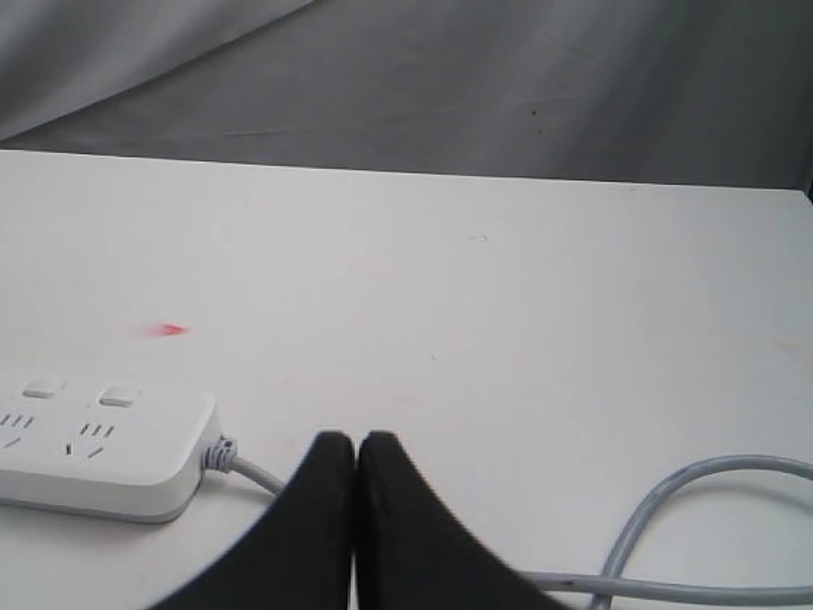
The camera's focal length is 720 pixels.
Fingertips to the power strip at 80,444, what's the distance?
0.257 metres, roughly.
